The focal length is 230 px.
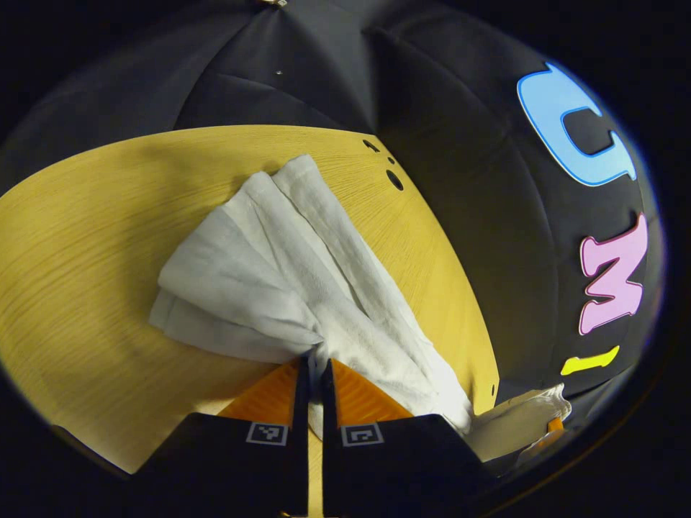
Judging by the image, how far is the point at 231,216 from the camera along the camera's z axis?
0.432 ft

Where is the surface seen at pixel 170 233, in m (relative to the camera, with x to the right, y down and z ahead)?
(-0.096, -0.017, 0.100)

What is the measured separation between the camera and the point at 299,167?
185 millimetres

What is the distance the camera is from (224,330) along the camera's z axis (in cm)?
10.5

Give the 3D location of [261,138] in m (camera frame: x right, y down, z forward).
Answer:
(-0.079, -0.138, 0.189)

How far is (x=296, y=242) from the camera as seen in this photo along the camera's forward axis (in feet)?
0.53

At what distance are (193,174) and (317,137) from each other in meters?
0.22

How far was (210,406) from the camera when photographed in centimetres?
8.1

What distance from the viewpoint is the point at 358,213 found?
0.27 metres

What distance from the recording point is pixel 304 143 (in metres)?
0.24

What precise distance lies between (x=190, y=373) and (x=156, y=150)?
0.16 metres

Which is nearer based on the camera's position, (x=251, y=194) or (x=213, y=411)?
(x=213, y=411)

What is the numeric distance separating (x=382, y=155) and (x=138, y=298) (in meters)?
0.53

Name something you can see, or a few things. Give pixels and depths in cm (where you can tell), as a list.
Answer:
- black booth wall (468, 180): 44.2 cm
- yellow wooden table (73, 273)

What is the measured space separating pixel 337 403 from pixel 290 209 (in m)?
0.15

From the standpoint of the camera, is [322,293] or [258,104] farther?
[258,104]

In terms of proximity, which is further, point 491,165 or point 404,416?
point 491,165

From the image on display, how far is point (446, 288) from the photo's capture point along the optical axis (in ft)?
1.34
